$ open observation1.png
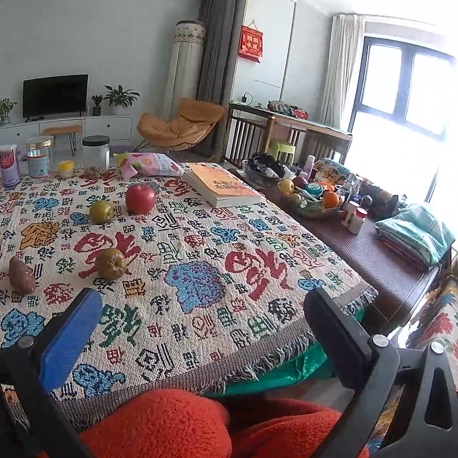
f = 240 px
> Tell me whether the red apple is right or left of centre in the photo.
left
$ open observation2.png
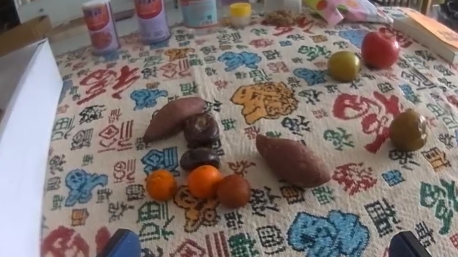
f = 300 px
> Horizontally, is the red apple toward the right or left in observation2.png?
right
